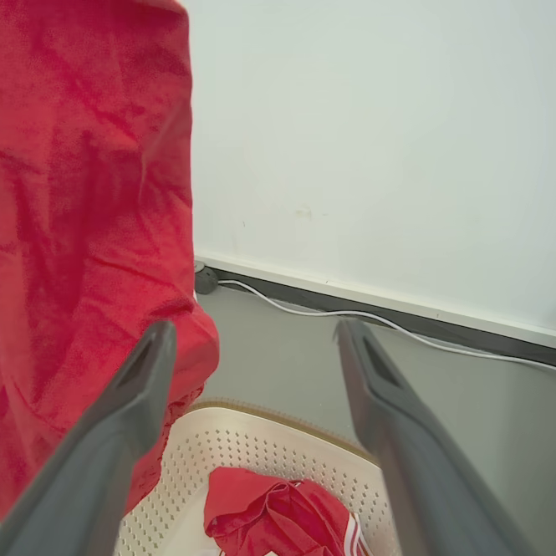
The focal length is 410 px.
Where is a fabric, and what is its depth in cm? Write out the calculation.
Location: (273, 515)
Edges: (206, 534), (360, 534)
Size in pixels = 360 - 206 = 154 px
True size: about 16.4 cm
Depth = focal length * true size / size in pixels = 410 * 16.4 / 154 = 43.7 cm
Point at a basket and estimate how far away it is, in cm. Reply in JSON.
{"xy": [221, 436], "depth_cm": 48.1}
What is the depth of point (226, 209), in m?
0.748
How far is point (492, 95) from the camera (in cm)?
46.7
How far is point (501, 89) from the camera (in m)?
0.459
